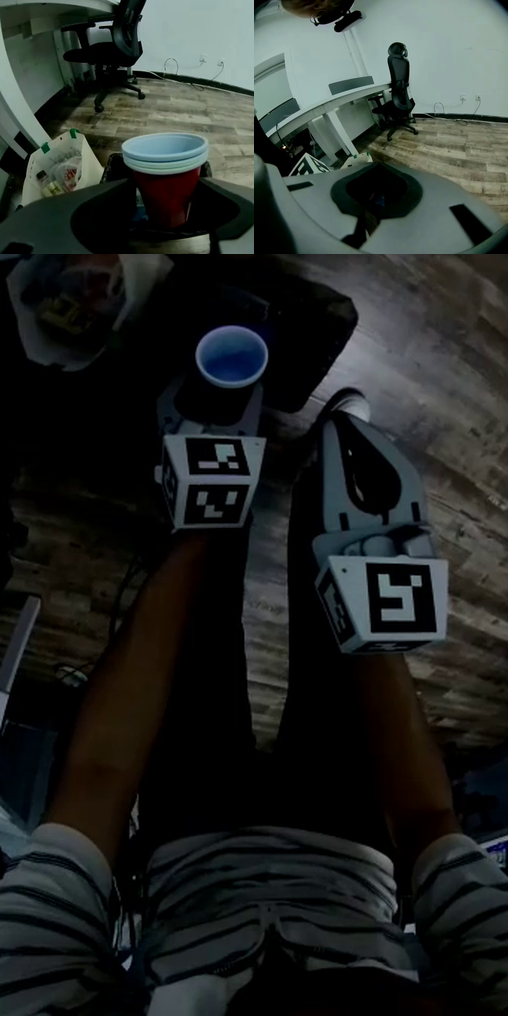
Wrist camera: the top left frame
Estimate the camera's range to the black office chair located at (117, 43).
61.8 cm
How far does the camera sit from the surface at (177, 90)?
109.2 cm
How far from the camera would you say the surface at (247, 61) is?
70.2 cm
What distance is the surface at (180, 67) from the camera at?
113.9 cm
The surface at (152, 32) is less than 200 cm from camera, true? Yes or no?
Yes
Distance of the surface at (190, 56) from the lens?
100.6 cm
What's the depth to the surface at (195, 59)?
100.1 cm
